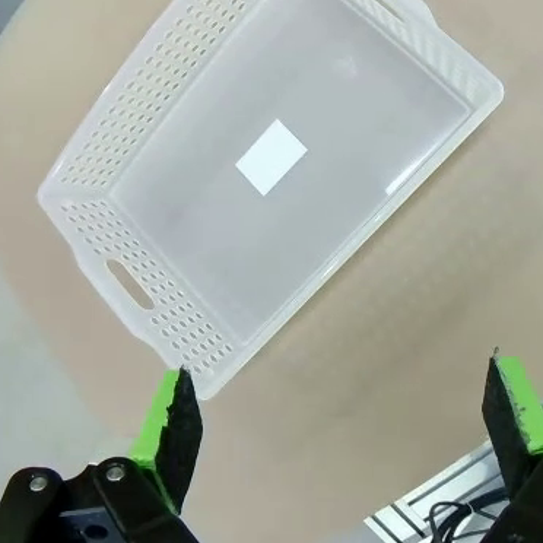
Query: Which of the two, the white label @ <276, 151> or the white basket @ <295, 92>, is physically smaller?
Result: white label
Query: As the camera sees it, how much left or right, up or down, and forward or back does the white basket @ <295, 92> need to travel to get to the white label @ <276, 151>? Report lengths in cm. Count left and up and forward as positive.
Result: (1.5, -4.4, 0.8)
